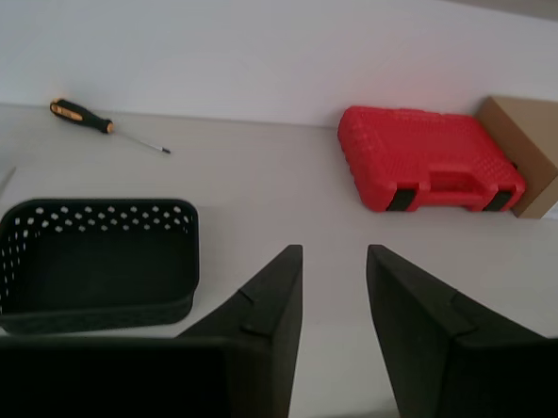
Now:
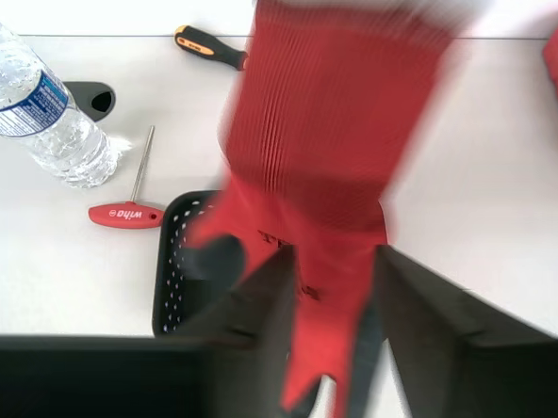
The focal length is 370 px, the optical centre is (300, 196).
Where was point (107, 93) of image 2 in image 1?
out of view
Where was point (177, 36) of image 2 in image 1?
[52, 105]
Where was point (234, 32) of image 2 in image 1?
[103, 109]
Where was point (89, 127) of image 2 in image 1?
out of view
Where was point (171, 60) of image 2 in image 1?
[44, 125]
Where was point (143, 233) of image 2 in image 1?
out of view
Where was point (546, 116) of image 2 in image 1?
[337, 173]
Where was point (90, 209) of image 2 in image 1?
out of view
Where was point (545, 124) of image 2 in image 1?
[336, 178]
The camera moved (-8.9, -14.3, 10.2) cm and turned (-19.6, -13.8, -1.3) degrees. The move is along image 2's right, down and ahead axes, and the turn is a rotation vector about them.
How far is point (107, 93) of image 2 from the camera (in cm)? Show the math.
Match in image 1: out of view, so can't triangulate
Depth by eye ~ 44.4 cm
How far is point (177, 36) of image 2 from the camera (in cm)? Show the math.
Match in image 1: (52, 105)
Lens distortion: small
Corrected for the turn = (52, 105) rotated by (19.6, 13.8, 1.3) degrees = (143, -30)
Disparity in y = -30 - 36 = -66 px
Pixels from centre = -30 - 196 = -226 px
Depth = (focal length * move down - pixels from centre * move ahead) / disparity = (370 * (-14.3) - (-226) * 10.2) / (-66) = (-5291 - (-2305.2)) / (-66) = -2985.8 / (-66) = 45.2 cm
